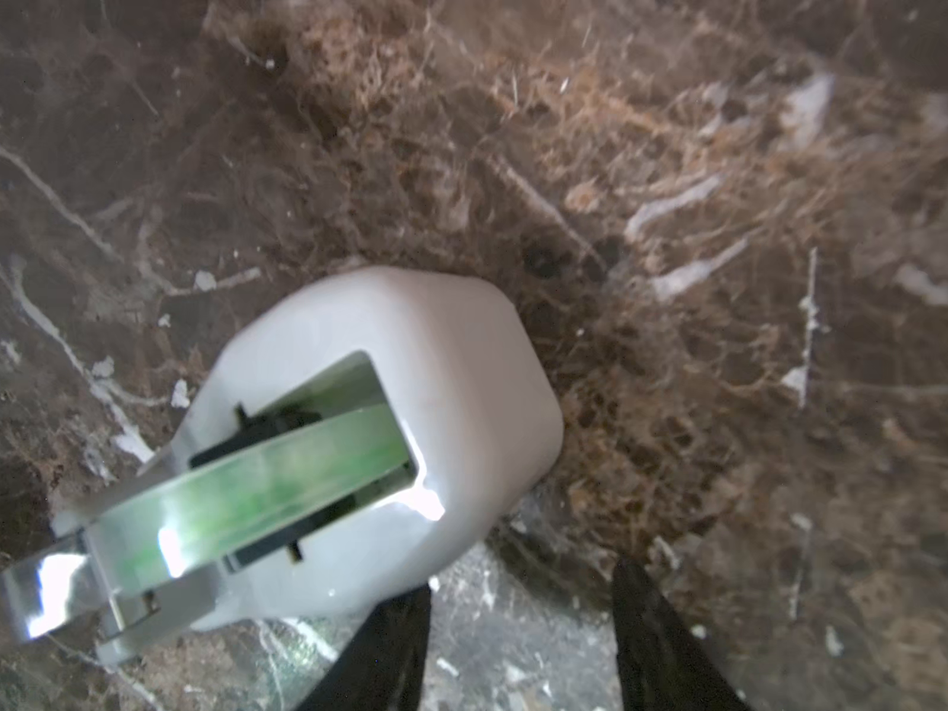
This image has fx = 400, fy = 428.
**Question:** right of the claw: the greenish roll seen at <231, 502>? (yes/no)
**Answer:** no

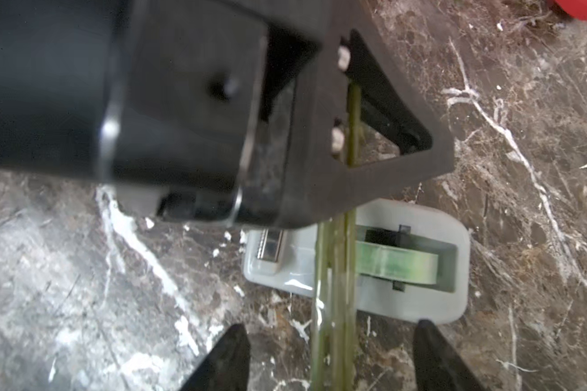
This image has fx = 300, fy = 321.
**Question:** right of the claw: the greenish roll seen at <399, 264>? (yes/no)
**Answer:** yes

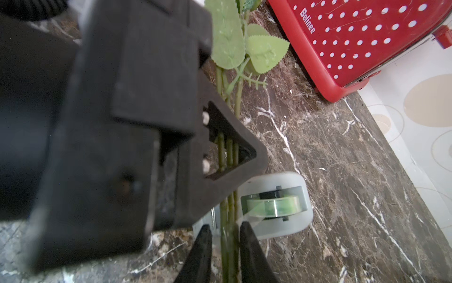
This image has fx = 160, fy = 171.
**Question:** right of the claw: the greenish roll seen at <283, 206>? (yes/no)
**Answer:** yes

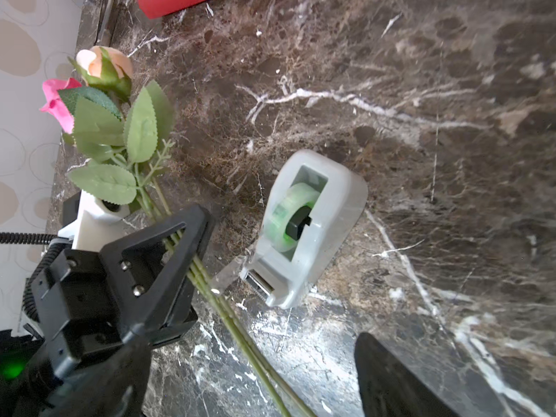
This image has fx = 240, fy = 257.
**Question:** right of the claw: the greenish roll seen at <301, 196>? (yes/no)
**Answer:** yes

